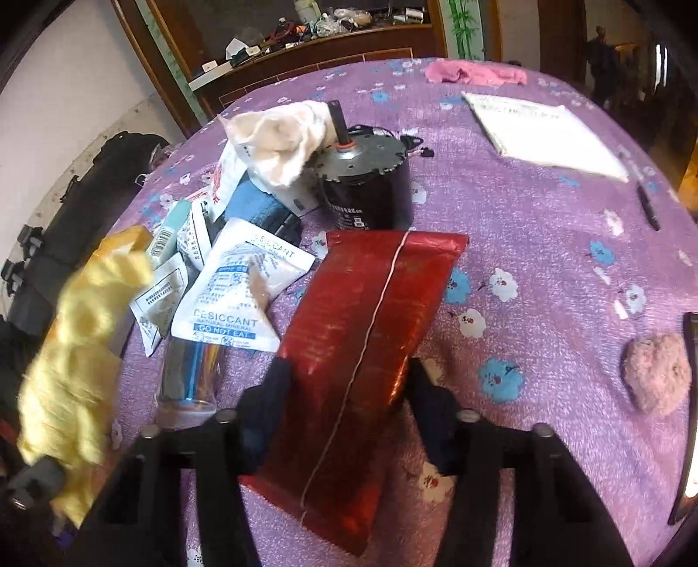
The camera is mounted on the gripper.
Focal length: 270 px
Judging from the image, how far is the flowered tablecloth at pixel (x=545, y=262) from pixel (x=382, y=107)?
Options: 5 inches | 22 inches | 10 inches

10 inches

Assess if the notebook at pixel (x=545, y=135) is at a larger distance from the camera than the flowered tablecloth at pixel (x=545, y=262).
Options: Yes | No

Yes

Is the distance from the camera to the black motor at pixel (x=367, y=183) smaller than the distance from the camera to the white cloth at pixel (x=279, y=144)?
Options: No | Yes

No

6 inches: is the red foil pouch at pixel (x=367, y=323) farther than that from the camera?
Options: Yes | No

No

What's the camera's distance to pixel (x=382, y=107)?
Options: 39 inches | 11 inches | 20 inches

11 inches

